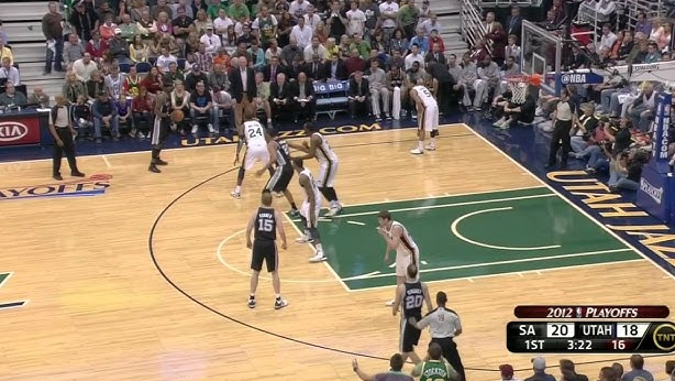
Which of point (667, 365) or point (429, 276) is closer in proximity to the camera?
point (667, 365)

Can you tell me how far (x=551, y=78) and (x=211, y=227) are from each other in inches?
277

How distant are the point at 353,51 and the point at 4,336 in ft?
44.7

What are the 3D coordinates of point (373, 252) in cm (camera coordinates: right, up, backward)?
(57, -98, -2160)

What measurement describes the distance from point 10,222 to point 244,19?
1002cm

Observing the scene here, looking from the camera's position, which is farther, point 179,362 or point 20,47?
point 20,47

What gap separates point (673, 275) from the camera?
2029 centimetres

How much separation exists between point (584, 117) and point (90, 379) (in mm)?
12979

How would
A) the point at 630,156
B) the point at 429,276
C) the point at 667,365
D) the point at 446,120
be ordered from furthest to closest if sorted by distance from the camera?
the point at 446,120 → the point at 630,156 → the point at 429,276 → the point at 667,365

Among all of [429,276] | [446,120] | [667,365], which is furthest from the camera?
[446,120]

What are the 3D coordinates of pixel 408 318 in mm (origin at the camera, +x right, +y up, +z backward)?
(868, -1567, -16677)

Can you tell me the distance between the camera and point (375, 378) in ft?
47.9

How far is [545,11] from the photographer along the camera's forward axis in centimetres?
3465

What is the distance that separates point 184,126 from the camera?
1147 inches

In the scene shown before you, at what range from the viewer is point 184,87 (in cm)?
2894

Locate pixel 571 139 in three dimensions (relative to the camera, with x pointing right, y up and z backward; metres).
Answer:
(4.53, 0.99, -26.39)

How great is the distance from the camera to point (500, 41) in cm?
3166

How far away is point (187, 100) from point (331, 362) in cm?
1230

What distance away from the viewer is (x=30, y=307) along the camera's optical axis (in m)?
19.6

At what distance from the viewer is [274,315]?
1911cm

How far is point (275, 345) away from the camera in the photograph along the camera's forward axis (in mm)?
18138

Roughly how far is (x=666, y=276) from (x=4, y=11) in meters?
18.5

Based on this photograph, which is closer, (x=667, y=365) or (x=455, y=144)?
(x=667, y=365)
